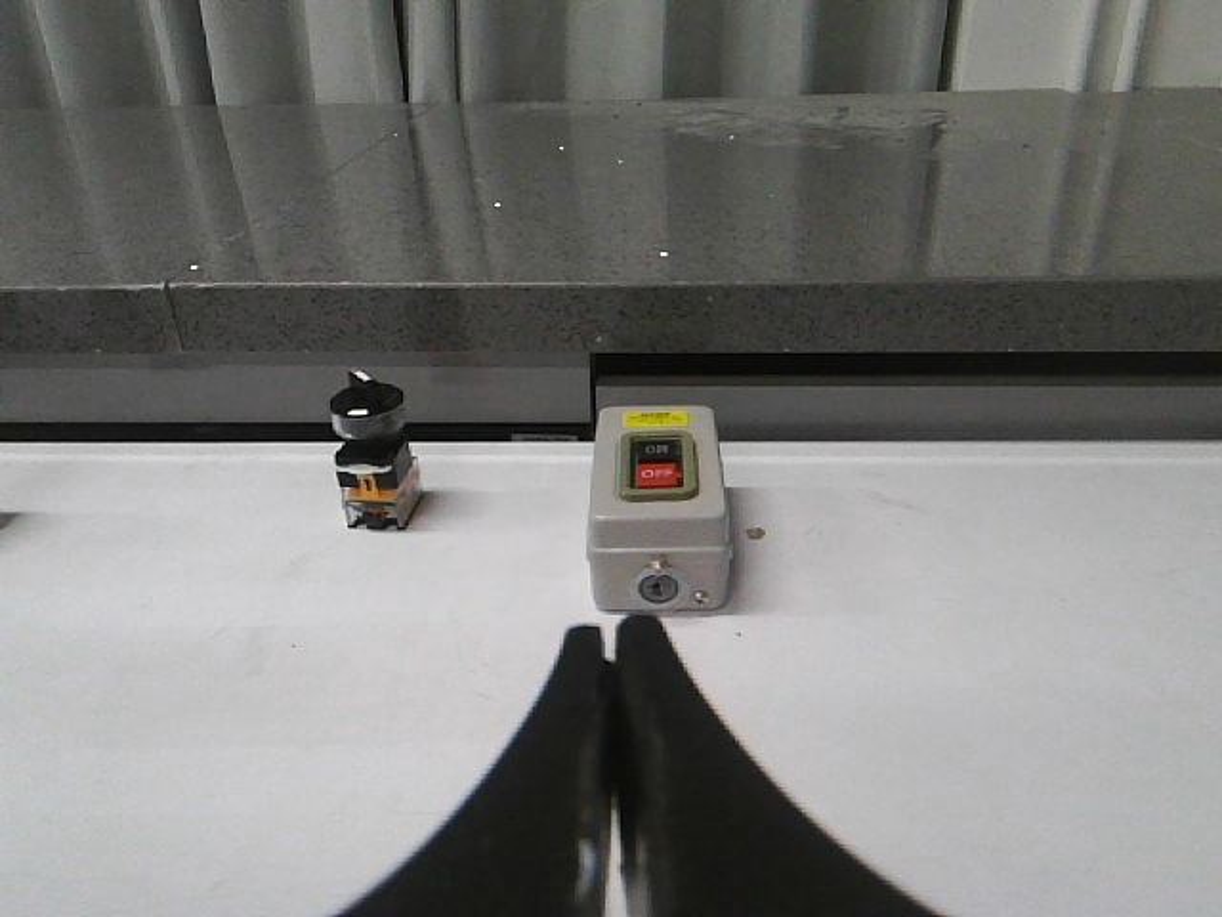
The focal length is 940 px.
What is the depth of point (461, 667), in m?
0.373
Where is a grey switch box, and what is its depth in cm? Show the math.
Location: (659, 553)
Endpoints: (590, 509), (726, 509)
Size in pixels = 726 - 590 = 136 px
True size: about 5.5 cm
Depth = focal length * true size / size in pixels = 940 * 5.5 / 136 = 38.0 cm
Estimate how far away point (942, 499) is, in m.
0.470
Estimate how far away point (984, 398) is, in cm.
51.3
